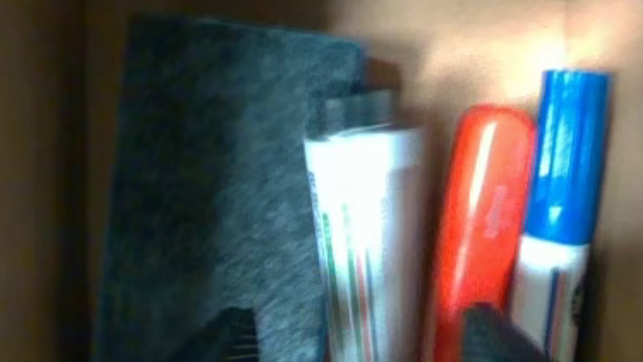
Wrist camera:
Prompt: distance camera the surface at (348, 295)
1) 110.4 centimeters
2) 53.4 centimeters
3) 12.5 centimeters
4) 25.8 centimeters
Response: 3) 12.5 centimeters

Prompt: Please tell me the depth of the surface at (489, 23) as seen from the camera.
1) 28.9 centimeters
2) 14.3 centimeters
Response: 2) 14.3 centimeters

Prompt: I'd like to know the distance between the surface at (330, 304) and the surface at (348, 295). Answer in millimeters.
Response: 6 millimeters

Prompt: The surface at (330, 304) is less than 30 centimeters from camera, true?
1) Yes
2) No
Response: 1) Yes

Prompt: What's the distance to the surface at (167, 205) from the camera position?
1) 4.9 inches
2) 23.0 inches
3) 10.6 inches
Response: 1) 4.9 inches

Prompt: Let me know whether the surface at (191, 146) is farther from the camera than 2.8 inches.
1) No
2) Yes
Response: 2) Yes

